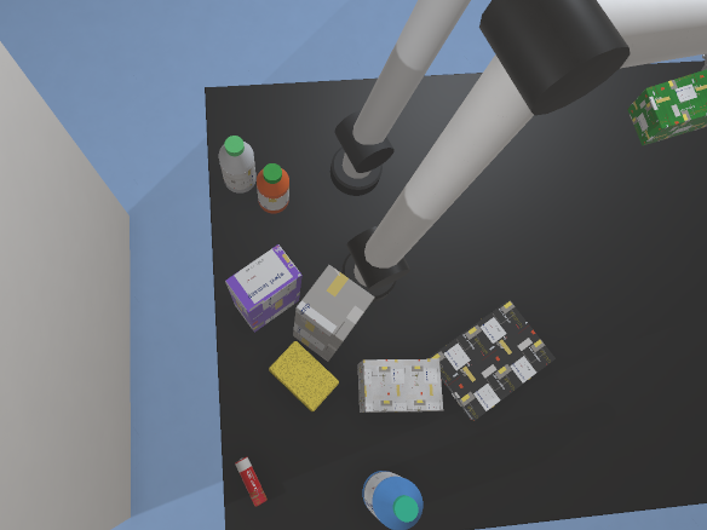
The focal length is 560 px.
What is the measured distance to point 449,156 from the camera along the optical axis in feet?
1.74

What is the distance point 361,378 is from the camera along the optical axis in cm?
87.3

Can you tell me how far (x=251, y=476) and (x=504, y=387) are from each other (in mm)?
423

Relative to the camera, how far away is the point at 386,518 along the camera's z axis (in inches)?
29.09

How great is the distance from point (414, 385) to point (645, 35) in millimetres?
564

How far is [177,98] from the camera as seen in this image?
1719 mm

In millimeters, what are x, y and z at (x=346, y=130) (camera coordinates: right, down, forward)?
(-11, -212, 871)

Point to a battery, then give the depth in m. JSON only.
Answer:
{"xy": [251, 480], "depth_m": 0.827}

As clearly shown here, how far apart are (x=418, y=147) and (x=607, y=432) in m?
0.58

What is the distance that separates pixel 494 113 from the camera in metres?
0.45

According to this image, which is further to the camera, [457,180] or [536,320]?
[536,320]

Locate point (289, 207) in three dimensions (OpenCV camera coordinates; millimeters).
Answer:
(-113, -102, 977)

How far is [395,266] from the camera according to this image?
0.81m

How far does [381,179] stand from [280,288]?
34.8 centimetres

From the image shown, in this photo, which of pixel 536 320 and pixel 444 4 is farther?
pixel 536 320

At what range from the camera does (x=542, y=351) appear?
3.094ft

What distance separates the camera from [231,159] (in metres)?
0.87

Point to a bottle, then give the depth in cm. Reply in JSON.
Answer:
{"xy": [272, 188], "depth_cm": 88.5}

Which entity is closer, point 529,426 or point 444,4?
point 444,4

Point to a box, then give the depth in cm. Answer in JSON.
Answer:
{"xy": [265, 287], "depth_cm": 76.1}
